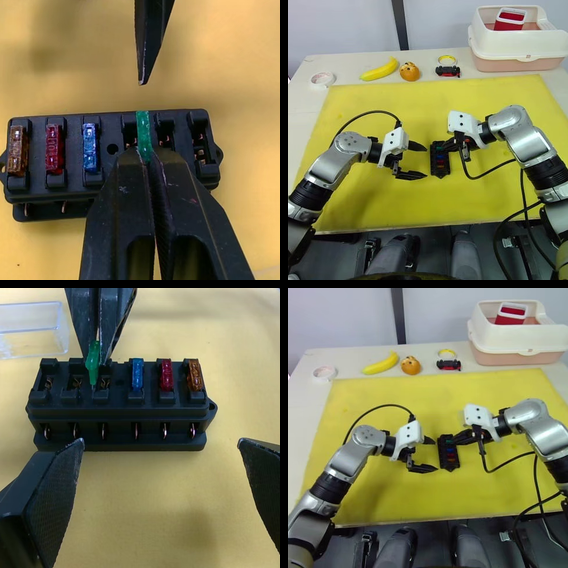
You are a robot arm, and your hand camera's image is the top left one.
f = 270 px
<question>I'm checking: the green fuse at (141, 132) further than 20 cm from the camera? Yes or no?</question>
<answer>no</answer>
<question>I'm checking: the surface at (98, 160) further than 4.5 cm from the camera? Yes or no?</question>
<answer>yes</answer>
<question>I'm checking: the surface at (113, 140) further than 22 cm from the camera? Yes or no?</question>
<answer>no</answer>
